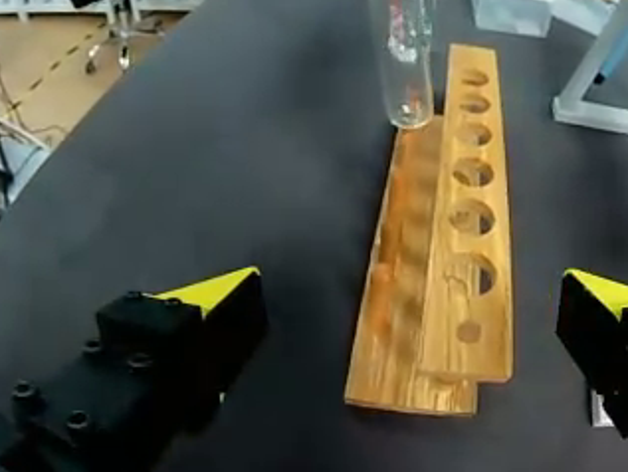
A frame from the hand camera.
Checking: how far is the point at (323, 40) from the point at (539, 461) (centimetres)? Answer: 45.5
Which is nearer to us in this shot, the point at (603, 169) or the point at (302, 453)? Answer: point at (302, 453)
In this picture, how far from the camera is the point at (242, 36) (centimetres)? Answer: 46.7
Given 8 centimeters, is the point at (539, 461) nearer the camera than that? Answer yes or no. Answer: no
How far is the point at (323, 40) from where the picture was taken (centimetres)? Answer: 44.8
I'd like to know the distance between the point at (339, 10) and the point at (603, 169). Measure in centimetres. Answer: 39.0
